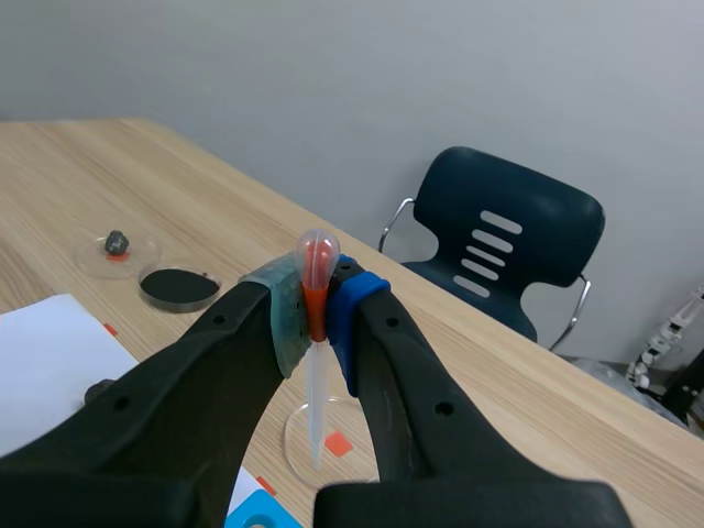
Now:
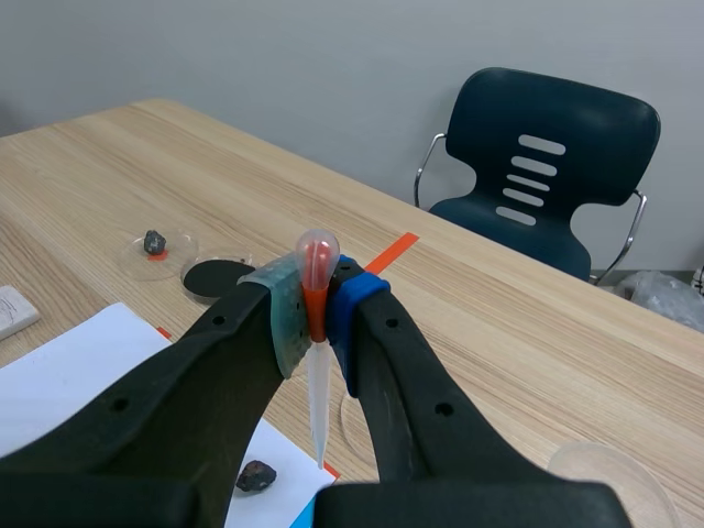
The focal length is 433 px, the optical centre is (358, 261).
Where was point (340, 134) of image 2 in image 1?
[315, 185]
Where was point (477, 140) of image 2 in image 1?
[443, 209]
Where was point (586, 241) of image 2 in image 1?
[534, 320]
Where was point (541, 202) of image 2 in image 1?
[496, 277]
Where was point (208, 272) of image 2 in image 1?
[168, 279]
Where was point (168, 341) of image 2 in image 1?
[114, 338]
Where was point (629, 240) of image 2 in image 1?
[573, 320]
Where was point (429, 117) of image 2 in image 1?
[401, 183]
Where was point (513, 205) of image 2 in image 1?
[469, 275]
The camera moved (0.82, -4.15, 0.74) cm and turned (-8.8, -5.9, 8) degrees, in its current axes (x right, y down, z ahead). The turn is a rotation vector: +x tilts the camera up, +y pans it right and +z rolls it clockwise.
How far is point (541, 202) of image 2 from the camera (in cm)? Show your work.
In image 1: (496, 277)
Lens distortion: small
Without the rotation = (496, 277) rotated by (8.8, 5.9, -8) degrees = (545, 186)
Disparity in y = 186 - 202 = -16 px
Pixels from centre = 186 - 261 = -75 px
Depth = (focal length * move down - pixels from centre * move ahead) / disparity = (433 * (-4.15) - (-75) * 0.74) / (-16) = (-1796.95 - (-55.5)) / (-16) = -1741.45 / (-16) = 108.8 cm
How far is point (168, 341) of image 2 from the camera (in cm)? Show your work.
In image 1: (114, 338)
Lens distortion: small
Without the rotation = (114, 338) rotated by (8.8, 5.9, -8) degrees = (181, 297)
Disparity in y = 297 - 341 = -44 px
Pixels from centre = 297 - 261 = 36 px
Depth = (focal length * move down - pixels from centre * move ahead) / disparity = (433 * (-4.15) - 36 * 0.74) / (-44) = (-1796.95 - 26.64) / (-44) = -1823.59 / (-44) = 41.4 cm
